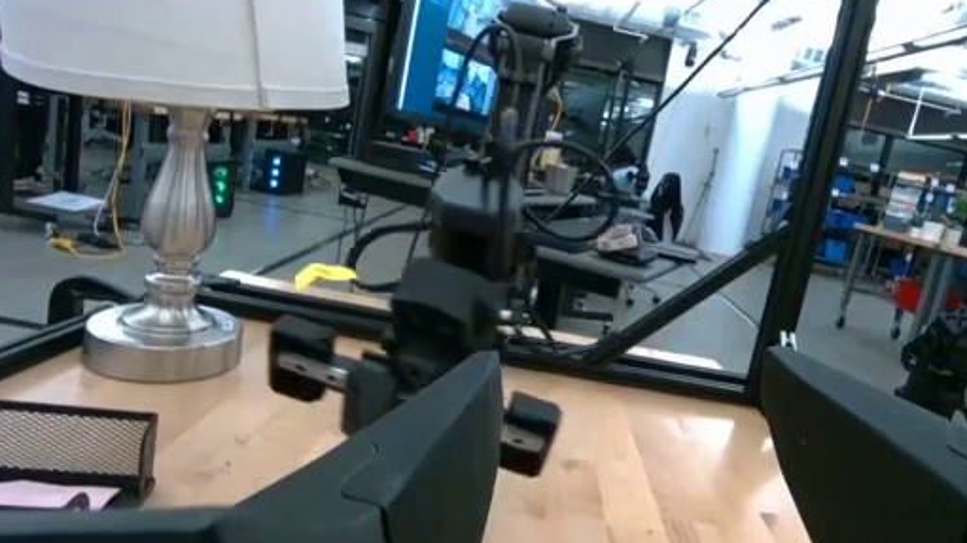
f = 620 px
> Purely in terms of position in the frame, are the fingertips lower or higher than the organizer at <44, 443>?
higher
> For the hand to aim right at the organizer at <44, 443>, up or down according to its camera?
down
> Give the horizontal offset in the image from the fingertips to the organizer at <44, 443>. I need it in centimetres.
left: 33.0 cm
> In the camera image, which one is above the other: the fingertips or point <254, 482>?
the fingertips
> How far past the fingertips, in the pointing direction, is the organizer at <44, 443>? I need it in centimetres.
about 20.9 cm
